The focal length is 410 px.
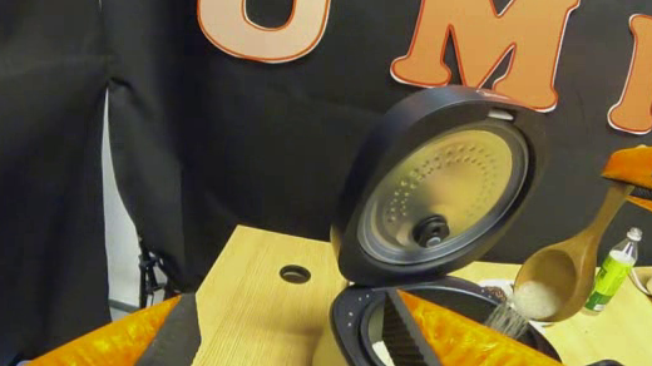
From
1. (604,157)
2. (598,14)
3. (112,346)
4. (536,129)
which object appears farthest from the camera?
(604,157)

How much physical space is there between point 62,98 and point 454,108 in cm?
73.3

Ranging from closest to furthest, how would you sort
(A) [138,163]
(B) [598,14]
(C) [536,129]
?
(C) [536,129]
(B) [598,14]
(A) [138,163]

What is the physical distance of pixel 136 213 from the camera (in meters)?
0.979

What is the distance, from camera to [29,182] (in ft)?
2.061

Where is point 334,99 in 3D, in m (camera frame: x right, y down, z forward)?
(0.018, -0.187, 0.782)

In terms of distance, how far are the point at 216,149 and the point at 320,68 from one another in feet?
1.099

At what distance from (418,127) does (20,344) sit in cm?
100.5

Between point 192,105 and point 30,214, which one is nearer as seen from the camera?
point 30,214

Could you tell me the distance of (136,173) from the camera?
92.8cm

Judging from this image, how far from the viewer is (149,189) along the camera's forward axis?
3.170 ft

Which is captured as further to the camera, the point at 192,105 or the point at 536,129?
the point at 192,105

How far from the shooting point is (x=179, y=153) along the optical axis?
0.979 metres

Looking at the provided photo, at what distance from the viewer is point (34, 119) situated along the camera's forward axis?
1.959 ft

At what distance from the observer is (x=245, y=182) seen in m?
0.916

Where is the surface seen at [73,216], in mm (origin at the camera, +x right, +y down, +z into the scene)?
(-590, 108, 813)

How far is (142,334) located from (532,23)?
2.677ft

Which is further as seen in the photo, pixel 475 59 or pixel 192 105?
pixel 192 105

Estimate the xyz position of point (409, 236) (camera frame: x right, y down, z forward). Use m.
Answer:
(0.093, 0.068, 0.436)

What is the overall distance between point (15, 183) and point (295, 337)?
0.588 meters

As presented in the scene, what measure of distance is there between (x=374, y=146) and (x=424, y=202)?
4.35 inches

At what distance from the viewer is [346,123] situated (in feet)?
2.614

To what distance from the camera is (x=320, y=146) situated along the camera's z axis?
0.830 meters
